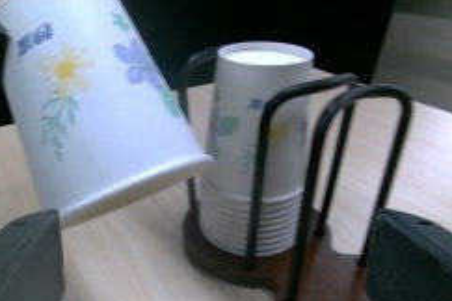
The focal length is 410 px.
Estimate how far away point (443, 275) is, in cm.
7.0
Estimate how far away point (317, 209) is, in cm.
33.2
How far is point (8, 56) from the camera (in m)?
0.143
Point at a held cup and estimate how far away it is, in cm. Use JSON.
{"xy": [93, 95], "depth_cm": 13.1}
